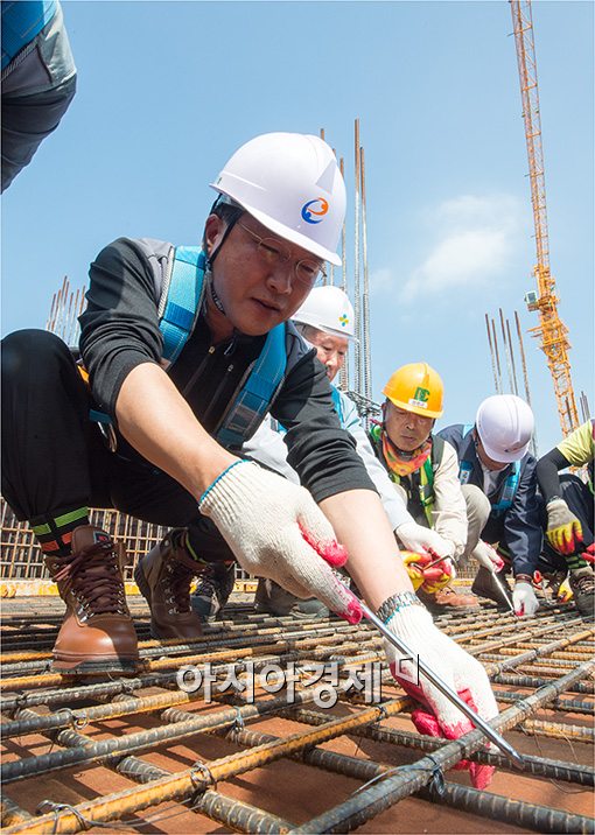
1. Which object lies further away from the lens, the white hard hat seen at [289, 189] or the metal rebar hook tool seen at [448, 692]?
The white hard hat is further away.
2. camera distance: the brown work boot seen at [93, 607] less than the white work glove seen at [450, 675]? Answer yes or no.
No
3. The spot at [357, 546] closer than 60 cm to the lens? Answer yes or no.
No
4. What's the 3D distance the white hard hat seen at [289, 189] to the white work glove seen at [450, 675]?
67.1 cm or so.
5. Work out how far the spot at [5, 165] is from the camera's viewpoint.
The camera is 94.0 cm from the spot at [5, 165].
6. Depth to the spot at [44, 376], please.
It's roughly 97.9 cm from the lens.
